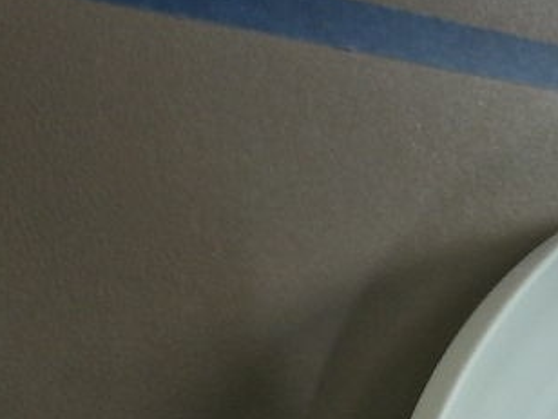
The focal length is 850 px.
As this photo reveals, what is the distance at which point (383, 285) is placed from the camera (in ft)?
0.591

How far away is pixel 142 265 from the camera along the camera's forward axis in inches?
6.28

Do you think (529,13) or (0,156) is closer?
(0,156)

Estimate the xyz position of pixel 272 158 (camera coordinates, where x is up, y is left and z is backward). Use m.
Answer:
(0.010, 0.001, -0.170)

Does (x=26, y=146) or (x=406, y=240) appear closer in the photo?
(x=26, y=146)

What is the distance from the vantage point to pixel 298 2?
172 mm

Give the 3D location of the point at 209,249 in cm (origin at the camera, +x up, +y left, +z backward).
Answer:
(-0.8, 1.3, -16.5)

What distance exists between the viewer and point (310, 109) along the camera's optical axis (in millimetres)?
173

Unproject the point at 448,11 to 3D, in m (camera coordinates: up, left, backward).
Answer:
(0.043, -0.037, -0.186)

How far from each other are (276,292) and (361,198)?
27 mm

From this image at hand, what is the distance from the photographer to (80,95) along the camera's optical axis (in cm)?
15.6

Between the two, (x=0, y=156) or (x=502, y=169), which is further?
(x=502, y=169)

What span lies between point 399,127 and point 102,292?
0.230 ft

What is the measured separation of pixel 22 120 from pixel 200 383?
2.29 inches

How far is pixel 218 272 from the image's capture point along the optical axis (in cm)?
16.5

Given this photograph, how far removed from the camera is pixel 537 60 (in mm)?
195

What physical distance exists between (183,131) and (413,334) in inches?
2.60

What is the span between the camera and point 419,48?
0.600 ft

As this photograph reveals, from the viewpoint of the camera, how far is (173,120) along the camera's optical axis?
16.2cm
